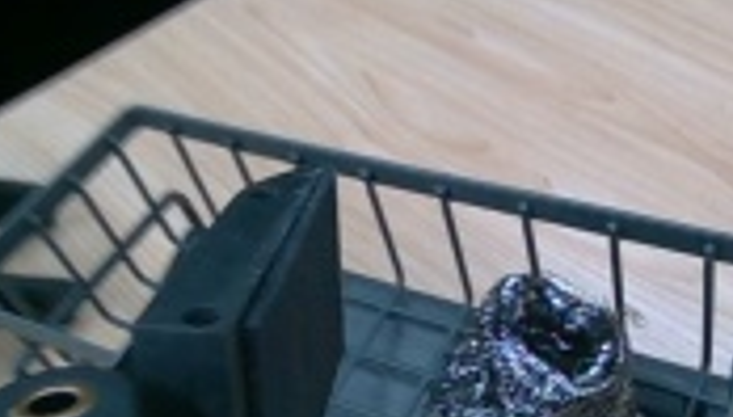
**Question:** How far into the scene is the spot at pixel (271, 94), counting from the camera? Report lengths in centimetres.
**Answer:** 50.4 cm

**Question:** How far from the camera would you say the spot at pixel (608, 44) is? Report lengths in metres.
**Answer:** 0.464 m

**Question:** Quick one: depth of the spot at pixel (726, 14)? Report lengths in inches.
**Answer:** 18.0 in

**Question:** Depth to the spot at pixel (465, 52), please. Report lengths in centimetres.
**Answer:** 48.8 cm

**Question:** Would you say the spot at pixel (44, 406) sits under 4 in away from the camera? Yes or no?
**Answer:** yes

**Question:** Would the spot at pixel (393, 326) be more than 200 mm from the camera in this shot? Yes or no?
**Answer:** yes

